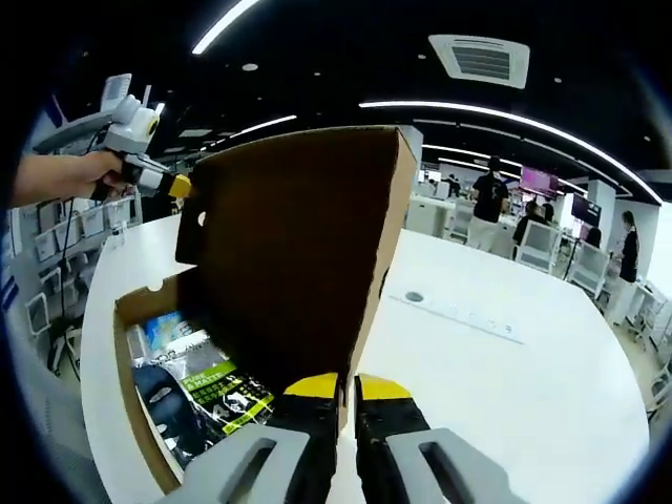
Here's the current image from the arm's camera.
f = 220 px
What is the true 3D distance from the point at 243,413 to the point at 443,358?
267 millimetres.

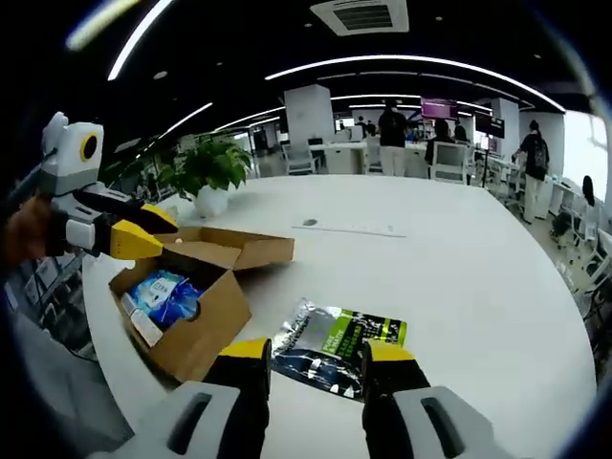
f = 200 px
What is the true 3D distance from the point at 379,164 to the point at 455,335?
2984 millimetres.

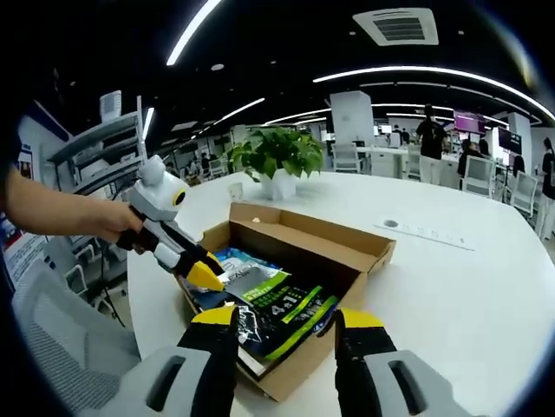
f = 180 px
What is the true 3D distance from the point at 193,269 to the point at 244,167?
536 millimetres.

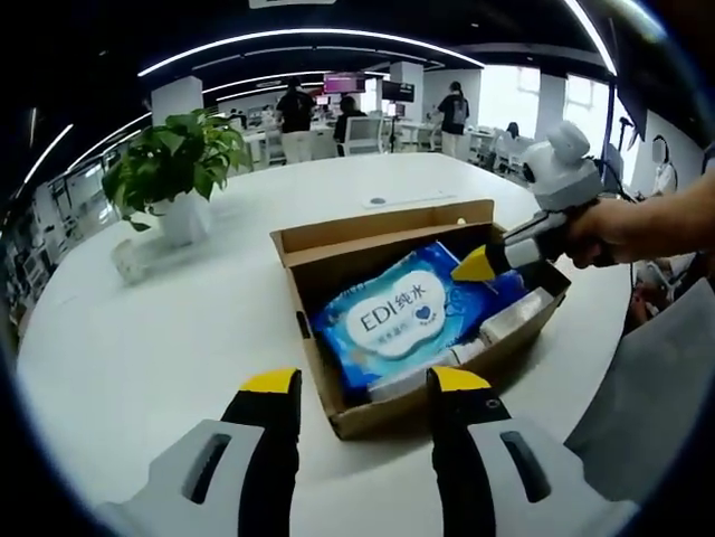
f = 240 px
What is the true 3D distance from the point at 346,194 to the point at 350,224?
269 millimetres.

